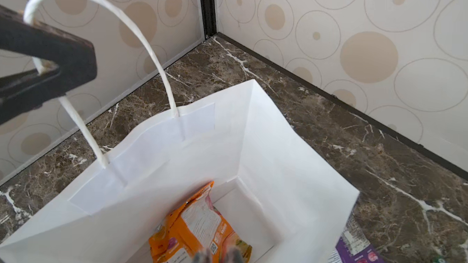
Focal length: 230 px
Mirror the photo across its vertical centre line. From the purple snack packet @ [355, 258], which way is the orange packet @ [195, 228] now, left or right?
right

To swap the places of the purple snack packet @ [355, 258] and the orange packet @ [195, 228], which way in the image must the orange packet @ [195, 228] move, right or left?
right

